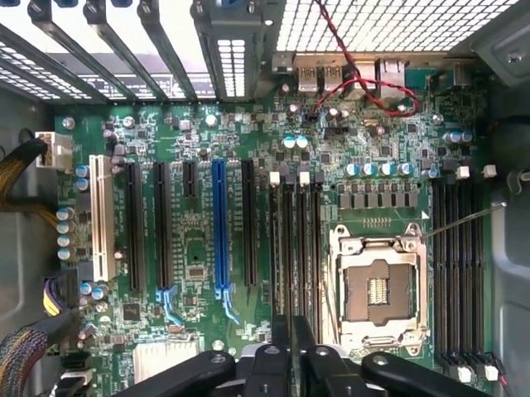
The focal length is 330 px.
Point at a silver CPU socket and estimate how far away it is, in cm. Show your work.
Location: (379, 284)
Opposite edges: (325, 289), (427, 289)
Size in the image = 427 - 325 = 102 px
Real size ≈ 7.9 cm
Distance from the camera = focal length × real size / size in the image = 330 × 7.9 / 102 = 25.6 cm
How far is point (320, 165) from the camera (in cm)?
24.1
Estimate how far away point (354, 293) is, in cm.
24.2
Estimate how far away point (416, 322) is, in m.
0.24
